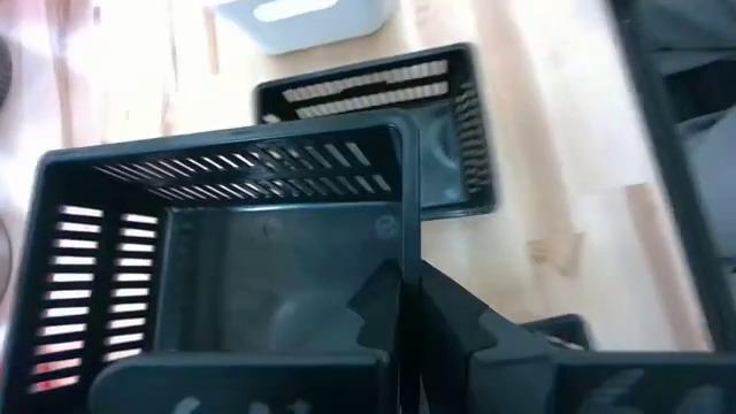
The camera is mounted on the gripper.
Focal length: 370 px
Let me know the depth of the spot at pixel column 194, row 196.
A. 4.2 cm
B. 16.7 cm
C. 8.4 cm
B

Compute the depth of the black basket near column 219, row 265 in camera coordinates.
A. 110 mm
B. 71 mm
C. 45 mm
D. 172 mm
D

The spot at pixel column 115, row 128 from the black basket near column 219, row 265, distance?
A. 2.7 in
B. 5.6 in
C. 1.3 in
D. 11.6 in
D

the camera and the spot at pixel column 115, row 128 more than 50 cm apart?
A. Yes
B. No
B

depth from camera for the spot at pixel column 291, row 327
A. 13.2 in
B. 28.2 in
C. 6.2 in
C

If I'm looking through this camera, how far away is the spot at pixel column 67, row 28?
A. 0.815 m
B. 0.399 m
B

